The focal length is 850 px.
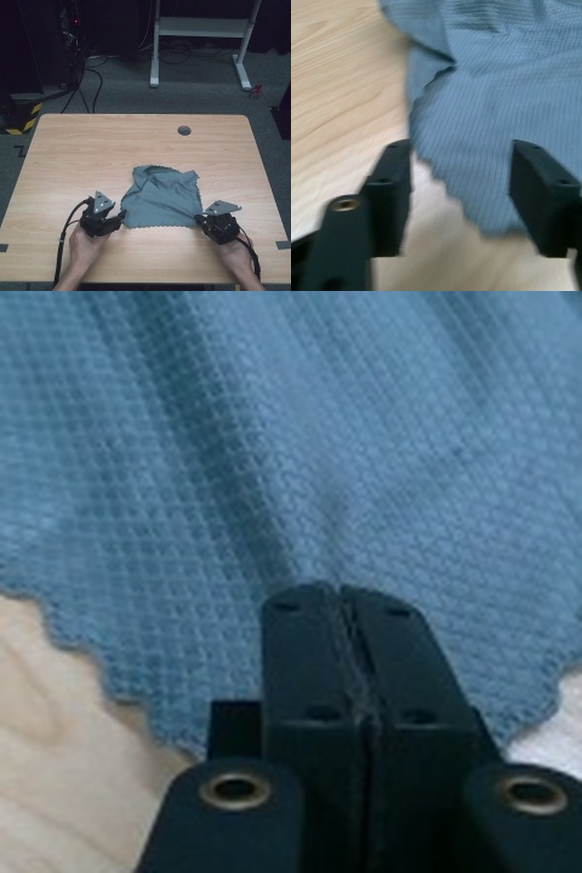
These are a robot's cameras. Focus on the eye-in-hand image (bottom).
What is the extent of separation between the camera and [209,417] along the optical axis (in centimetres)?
13.3

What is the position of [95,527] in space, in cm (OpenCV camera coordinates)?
(-2.9, -0.8, 12.7)

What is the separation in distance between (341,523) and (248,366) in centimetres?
3.0

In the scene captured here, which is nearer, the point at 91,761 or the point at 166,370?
the point at 91,761

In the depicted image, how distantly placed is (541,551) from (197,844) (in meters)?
0.082

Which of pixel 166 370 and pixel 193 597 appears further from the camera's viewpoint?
pixel 166 370

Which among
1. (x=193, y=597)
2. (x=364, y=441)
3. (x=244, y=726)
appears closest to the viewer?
(x=244, y=726)

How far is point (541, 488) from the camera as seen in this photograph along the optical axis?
0.448 feet

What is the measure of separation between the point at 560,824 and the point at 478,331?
0.113m

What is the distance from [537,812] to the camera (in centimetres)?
6.9

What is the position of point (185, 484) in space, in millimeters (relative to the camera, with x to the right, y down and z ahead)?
(-16, -15, 132)

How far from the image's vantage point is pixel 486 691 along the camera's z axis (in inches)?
4.39

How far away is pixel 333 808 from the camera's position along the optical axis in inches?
3.06

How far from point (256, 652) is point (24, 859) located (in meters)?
0.042

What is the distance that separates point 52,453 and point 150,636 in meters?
0.042

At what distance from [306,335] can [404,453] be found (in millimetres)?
34

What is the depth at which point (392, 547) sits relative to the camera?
0.127 m

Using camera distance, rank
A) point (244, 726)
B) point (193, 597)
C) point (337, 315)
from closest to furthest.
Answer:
point (244, 726) → point (193, 597) → point (337, 315)

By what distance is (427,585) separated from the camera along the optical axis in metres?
0.123

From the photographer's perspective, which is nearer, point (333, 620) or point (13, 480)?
point (333, 620)

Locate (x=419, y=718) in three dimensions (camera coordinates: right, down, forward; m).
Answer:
(0.012, 0.013, 0.079)

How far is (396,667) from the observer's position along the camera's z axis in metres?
0.087

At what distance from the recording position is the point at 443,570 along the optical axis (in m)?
0.125
